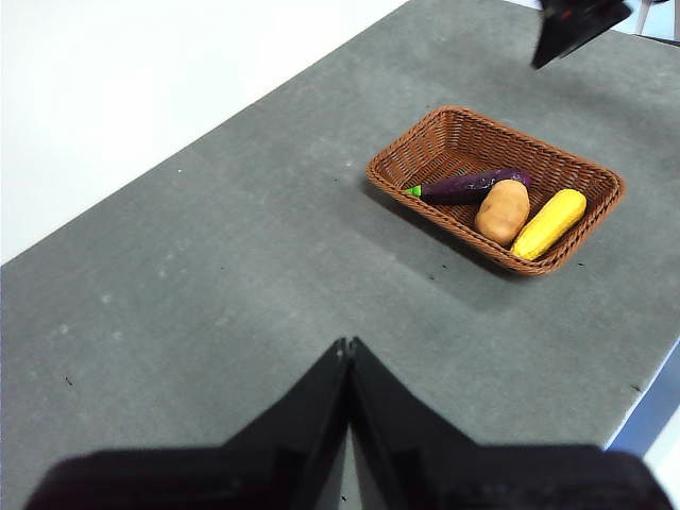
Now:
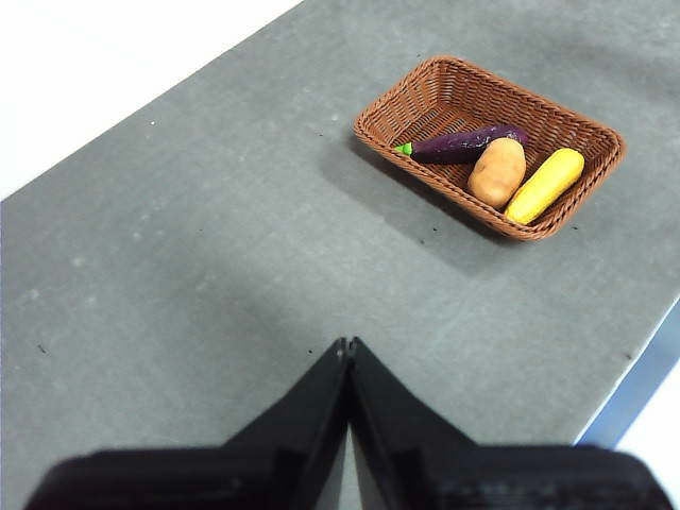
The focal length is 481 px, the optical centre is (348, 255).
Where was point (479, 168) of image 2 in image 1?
[485, 207]
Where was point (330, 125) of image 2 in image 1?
[345, 171]
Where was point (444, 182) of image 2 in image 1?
[452, 221]
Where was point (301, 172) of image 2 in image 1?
[317, 214]
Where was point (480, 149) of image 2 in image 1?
[486, 190]
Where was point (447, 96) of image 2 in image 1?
[455, 142]
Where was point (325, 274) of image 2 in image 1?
[339, 309]
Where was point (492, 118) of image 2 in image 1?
[497, 162]
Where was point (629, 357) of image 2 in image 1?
[638, 389]
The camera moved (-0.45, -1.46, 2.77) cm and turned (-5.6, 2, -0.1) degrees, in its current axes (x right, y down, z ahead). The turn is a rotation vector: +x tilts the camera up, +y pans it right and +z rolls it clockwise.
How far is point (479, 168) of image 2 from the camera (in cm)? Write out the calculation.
Same point in image 1: (485, 207)
Lens distortion: small
Corrected for the turn = (485, 207) rotated by (5.6, -2, 0.1) degrees = (469, 160)
Parallax in x = 469 - 479 = -10 px
Pixels from centre = 469 - 348 = 121 px
Depth = (focal length · move right - pixels from centre · move ahead) / parallax = (481 · (-0.45) - 121 · 2.77) / (-10) = (-216.45 - 335.17) / (-10) = -551.62 / (-10) = 55.2 cm
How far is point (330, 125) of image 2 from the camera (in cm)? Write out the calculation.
Same point in image 1: (345, 171)
Lens distortion: small
Corrected for the turn = (345, 171) rotated by (5.6, -2, 0.1) degrees = (328, 121)
Parallax in y = 121 - 125 = -4 px, too small to triangulate
Depth by eye ≈ 72.6 cm
